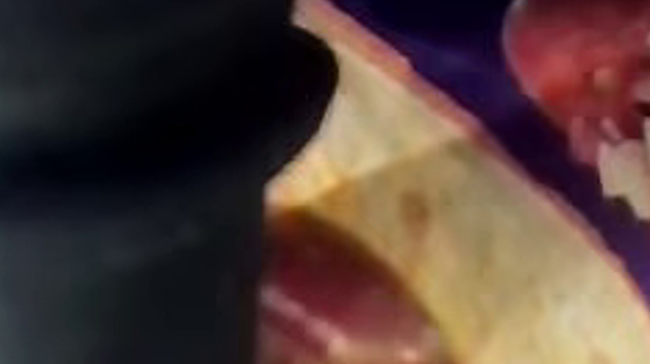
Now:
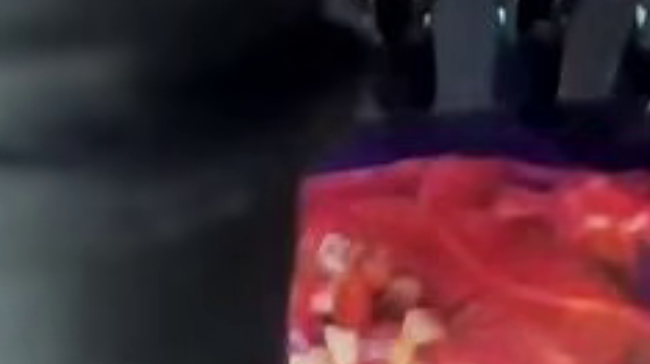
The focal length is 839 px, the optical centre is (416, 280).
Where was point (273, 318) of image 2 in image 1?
on the gripper
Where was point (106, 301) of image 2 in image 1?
on the gripper
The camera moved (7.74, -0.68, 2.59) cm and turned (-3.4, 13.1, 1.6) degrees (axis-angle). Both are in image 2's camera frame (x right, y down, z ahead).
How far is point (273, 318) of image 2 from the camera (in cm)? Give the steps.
In image 1: it moves with the camera, so can't triangulate
Estimated depth ~ 6.1 cm
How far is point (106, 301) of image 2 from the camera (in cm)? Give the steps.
In image 1: it moves with the camera, so can't triangulate
Estimated depth ~ 5.2 cm
